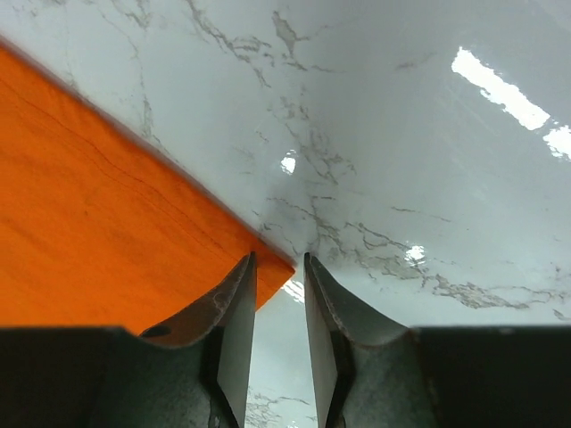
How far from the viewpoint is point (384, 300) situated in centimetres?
15.0

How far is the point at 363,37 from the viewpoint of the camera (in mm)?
105

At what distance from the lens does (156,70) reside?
12.8 centimetres

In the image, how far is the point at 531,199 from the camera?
11.4 centimetres

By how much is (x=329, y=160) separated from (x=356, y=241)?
0.115 feet

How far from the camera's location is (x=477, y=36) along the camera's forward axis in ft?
0.319

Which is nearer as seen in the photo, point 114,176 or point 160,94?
point 160,94

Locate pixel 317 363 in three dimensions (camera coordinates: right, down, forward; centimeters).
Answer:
(0.9, 4.2, 9.7)

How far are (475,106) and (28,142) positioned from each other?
186mm

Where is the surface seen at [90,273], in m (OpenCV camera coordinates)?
(-0.109, 0.033, 0.195)

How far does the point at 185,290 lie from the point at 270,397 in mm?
87

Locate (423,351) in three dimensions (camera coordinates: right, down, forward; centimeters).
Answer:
(1.3, 1.3, 3.3)

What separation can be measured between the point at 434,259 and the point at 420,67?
0.071 m

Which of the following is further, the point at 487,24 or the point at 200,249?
the point at 200,249

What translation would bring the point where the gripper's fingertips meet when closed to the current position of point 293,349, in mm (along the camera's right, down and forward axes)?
(7, 49, 32)

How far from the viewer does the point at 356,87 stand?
0.369ft

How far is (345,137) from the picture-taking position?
4.77 inches

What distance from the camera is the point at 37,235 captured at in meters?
0.192

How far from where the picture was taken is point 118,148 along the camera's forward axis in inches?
5.83

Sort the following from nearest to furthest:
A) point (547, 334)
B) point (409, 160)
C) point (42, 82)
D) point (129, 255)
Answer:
point (547, 334) < point (409, 160) < point (42, 82) < point (129, 255)

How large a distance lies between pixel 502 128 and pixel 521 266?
0.053 metres

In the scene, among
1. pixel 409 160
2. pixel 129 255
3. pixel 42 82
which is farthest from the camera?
pixel 129 255

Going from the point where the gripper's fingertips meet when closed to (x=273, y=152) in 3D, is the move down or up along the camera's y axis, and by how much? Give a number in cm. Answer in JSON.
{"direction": "up", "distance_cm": 4.4}

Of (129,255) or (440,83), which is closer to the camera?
(440,83)

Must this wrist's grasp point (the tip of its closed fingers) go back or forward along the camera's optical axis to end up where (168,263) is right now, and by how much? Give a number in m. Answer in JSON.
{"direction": "forward", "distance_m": 0.025}

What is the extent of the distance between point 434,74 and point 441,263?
0.229 ft

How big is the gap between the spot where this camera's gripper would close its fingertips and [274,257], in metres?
0.006
